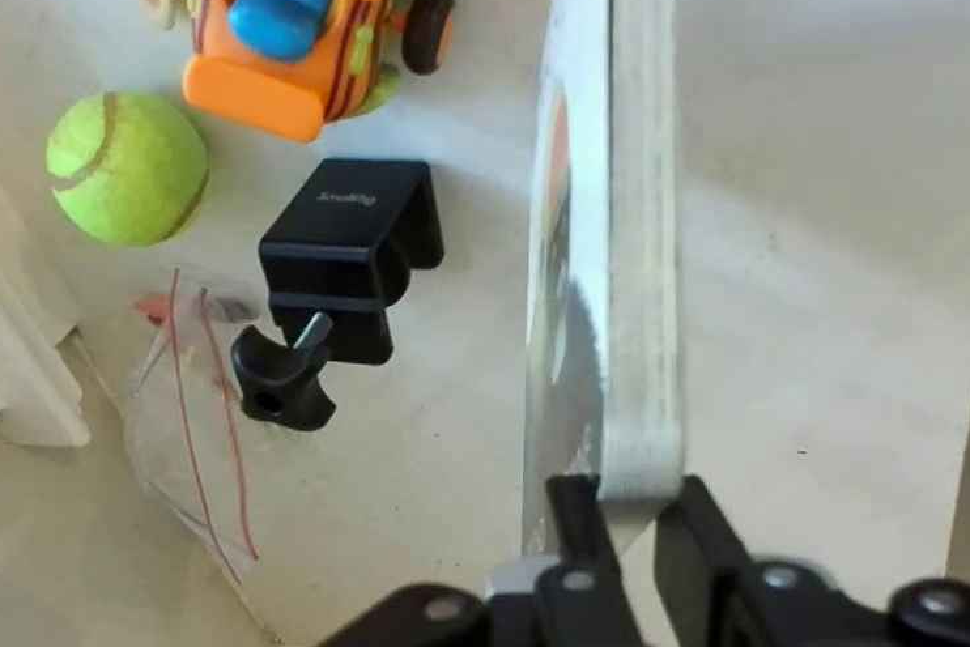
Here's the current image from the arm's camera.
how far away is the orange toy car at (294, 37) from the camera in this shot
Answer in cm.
31.2 centimeters
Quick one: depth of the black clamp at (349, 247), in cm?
36.1 centimeters
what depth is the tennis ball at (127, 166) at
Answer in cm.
38.8 centimeters
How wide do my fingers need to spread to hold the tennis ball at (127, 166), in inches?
2.6 inches
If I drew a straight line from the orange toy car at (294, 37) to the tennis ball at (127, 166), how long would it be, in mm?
114 millimeters
